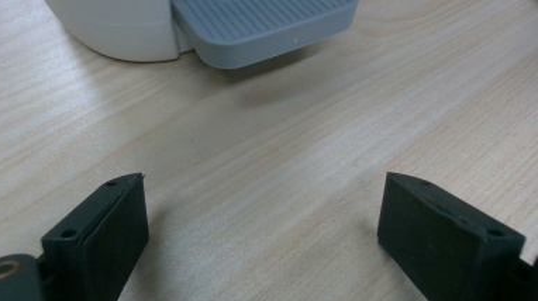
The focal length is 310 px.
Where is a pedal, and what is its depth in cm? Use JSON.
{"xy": [261, 27], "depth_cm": 11.0}
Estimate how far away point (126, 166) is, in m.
0.119
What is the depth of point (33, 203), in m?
0.111
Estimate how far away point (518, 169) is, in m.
0.120
